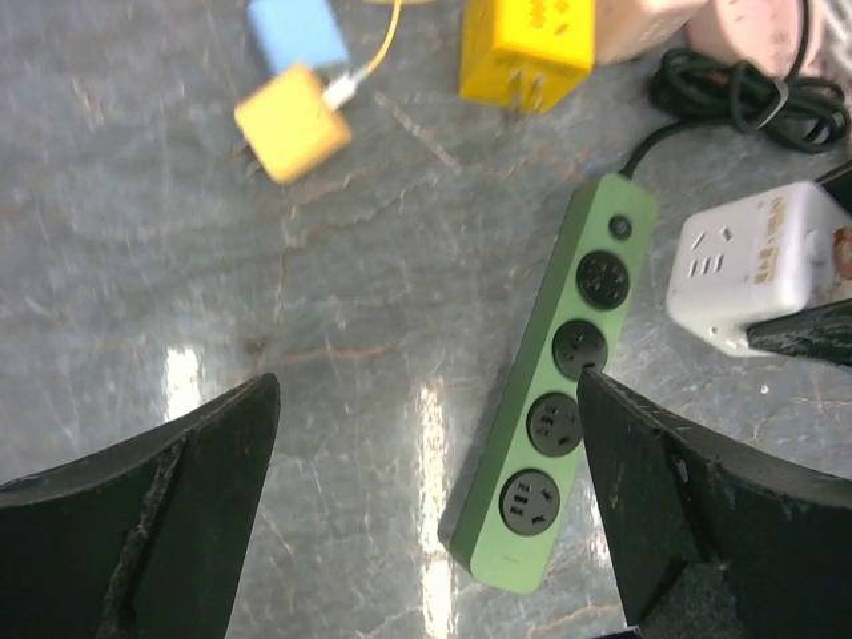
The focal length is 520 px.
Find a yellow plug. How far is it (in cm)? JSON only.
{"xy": [527, 49], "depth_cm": 27.1}
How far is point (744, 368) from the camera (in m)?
0.376
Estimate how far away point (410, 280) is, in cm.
30.5
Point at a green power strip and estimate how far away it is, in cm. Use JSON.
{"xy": [510, 519], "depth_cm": 28.0}
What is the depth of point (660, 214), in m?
0.363
